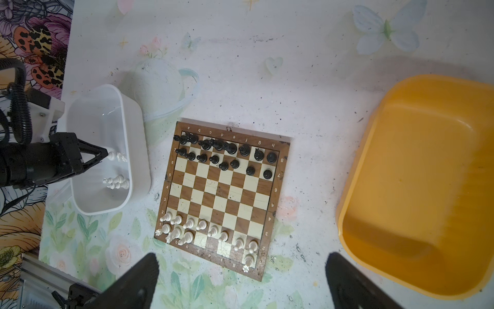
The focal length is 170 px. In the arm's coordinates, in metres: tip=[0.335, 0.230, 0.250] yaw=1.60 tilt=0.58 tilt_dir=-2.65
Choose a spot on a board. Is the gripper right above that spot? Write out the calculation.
Board: at (230, 198)
Where the gripper would land: (275, 198)
Offset right in the image ≈ -0.084 m
Offset up in the image ≈ -0.004 m
Image right, in the arm's axes = (cos(yaw), sin(yaw)) = (cos(1.60), sin(1.60)) = (-0.029, 1.000)
Image up, in the arm's axes = (-sin(yaw), cos(yaw)) = (-1.000, -0.029)
Move = offset right · image right + offset up · image up = -0.084 · (-0.029, 1.000) + (-0.004) · (-1.000, -0.029) = (0.006, -0.084) m
Target = tip + move = (0.335, 0.230) + (0.006, -0.084) = (0.341, 0.146) m
Distance to move = √(0.006² + (-0.084)²) = 0.084 m
Lined up (within 0.02 m)? 0.084 ≥ 0.02, so no
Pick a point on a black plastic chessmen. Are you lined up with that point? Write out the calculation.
Black plastic chessmen: at (258, 155)
Where the gripper would land: (275, 198)
Offset right in the image ≈ -0.030 m
Offset up in the image ≈ 0.072 m
Image right, in the arm's axes = (cos(yaw), sin(yaw)) = (cos(1.60), sin(1.60)) = (-0.029, 1.000)
Image up, in the arm's axes = (-sin(yaw), cos(yaw)) = (-1.000, -0.029)
Move = offset right · image right + offset up · image up = -0.030 · (-0.029, 1.000) + 0.072 · (-1.000, -0.029) = (-0.071, -0.032) m
Target = tip + move = (0.335, 0.230) + (-0.071, -0.032) = (0.264, 0.198) m
Distance to move = √((-0.071)² + (-0.032)²) = 0.078 m
Lined up (within 0.02 m)? 0.078 ≥ 0.02, so no
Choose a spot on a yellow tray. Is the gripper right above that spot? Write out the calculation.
Yellow tray: at (415, 208)
Where the gripper would land: (275, 198)
Offset right in the image ≈ 0.212 m
Offset up in the image ≈ -0.008 m
Image right, in the arm's axes = (cos(yaw), sin(yaw)) = (cos(1.60), sin(1.60)) = (-0.029, 1.000)
Image up, in the arm's axes = (-sin(yaw), cos(yaw)) = (-1.000, -0.029)
Move = offset right · image right + offset up · image up = 0.212 · (-0.029, 1.000) + (-0.008) · (-1.000, -0.029) = (0.002, 0.212) m
Target = tip + move = (0.335, 0.230) + (0.002, 0.212) = (0.337, 0.442) m
Distance to move = √(0.002² + 0.212²) = 0.212 m
Lined up (within 0.02 m)? 0.212 ≥ 0.02, so no
